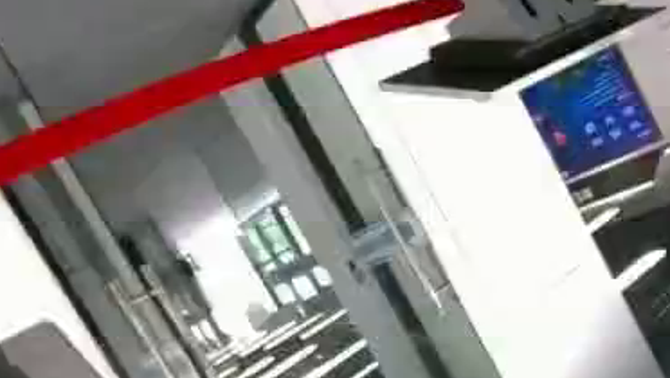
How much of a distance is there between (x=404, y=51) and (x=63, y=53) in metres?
1.451

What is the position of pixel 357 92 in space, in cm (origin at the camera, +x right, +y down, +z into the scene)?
(11.6, -42.1, 357.7)

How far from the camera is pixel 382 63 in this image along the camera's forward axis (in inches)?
145.27

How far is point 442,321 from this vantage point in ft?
12.173

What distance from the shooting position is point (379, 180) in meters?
3.597

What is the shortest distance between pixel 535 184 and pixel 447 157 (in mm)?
570

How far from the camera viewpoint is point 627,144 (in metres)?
9.058

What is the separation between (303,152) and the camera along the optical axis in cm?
419.5

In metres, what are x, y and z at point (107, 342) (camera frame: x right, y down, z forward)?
(-0.923, 0.644, 3.350)

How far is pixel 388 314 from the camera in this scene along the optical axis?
425.4cm

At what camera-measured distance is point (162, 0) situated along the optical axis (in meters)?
3.286

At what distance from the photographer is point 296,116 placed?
416.6 cm

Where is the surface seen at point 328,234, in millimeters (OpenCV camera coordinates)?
(-20, 260, 4365)

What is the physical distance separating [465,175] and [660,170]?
19.893 feet

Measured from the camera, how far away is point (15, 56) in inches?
122.80
